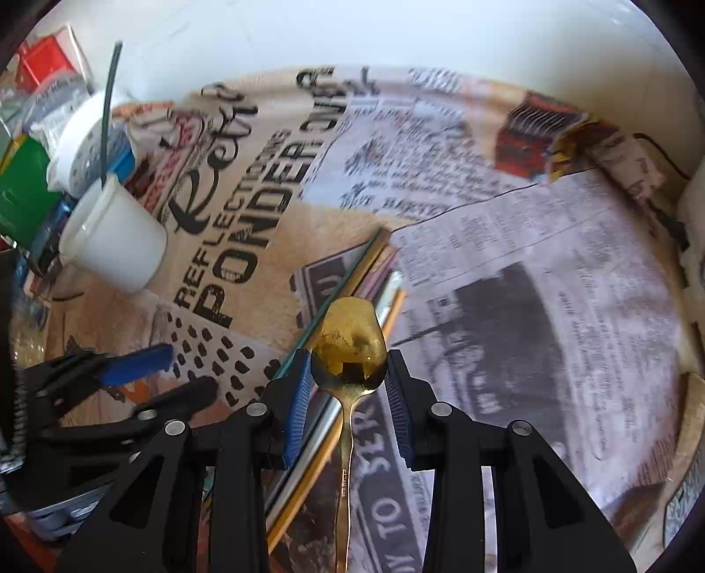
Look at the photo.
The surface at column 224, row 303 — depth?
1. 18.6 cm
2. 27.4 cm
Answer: 1.
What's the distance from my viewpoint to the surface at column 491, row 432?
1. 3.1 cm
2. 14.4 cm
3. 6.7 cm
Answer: 3.
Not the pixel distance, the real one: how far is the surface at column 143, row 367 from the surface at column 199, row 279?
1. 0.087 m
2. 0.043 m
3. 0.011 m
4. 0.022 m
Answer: 1.
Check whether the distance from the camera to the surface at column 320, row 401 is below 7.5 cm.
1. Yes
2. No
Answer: 2.
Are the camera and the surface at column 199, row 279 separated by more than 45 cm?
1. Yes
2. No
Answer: 2.
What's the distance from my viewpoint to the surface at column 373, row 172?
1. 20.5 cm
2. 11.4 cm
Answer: 1.
